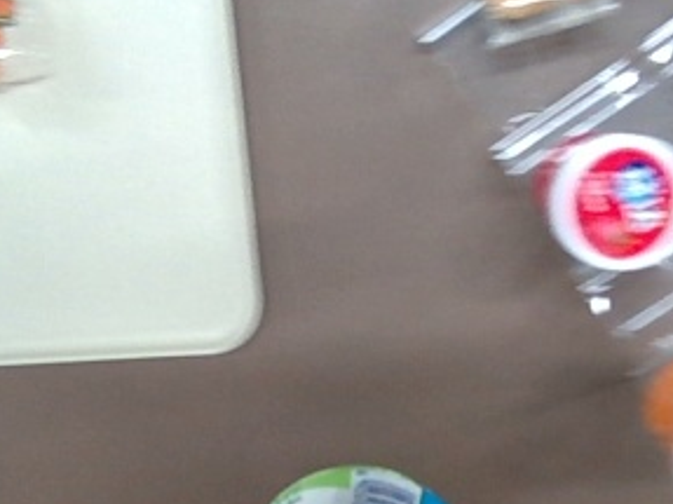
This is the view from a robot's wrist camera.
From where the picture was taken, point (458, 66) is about 52.5 centimeters away.
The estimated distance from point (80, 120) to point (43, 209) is 5.9 centimeters.
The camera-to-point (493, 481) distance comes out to 55.9 centimeters.
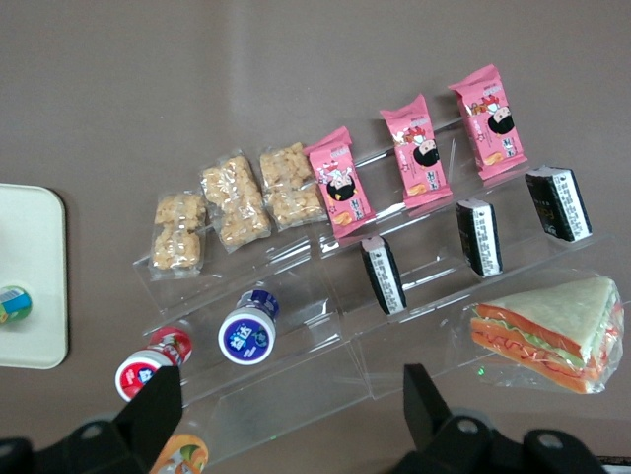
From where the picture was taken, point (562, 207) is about 38.1 centimeters away.
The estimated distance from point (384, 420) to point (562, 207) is 39.4 centimeters.
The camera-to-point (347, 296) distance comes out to 54.1 centimeters.
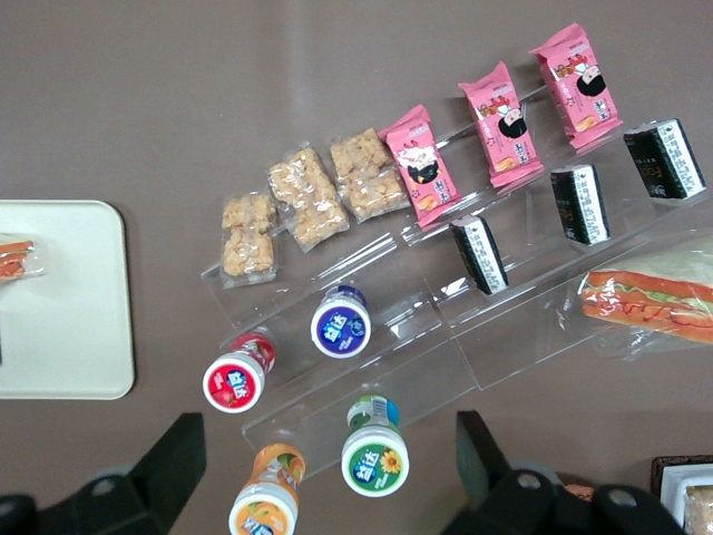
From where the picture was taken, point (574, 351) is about 57.0 centimeters away.
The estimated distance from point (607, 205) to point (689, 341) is 22.0 centimeters.
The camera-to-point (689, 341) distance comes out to 36.7 centimeters.
